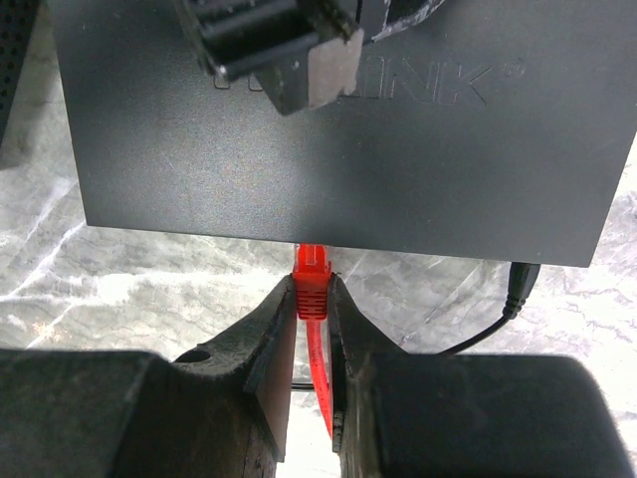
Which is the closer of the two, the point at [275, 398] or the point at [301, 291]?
The point at [275, 398]
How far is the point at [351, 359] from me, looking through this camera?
7.2cm
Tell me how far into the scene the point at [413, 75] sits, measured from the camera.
10.5cm
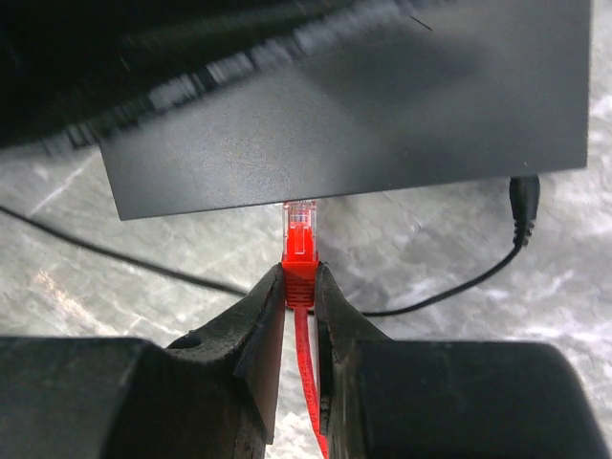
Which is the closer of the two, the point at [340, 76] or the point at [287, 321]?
The point at [340, 76]
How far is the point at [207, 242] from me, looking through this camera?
16.7cm
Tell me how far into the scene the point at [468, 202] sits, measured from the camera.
14.1cm
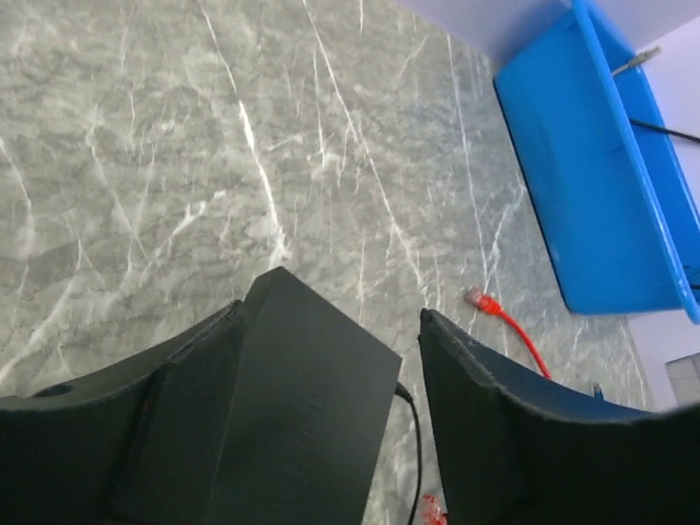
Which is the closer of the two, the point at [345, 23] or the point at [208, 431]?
The point at [208, 431]
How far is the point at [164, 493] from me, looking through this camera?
8.7cm
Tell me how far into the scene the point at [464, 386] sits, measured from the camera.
9.4cm
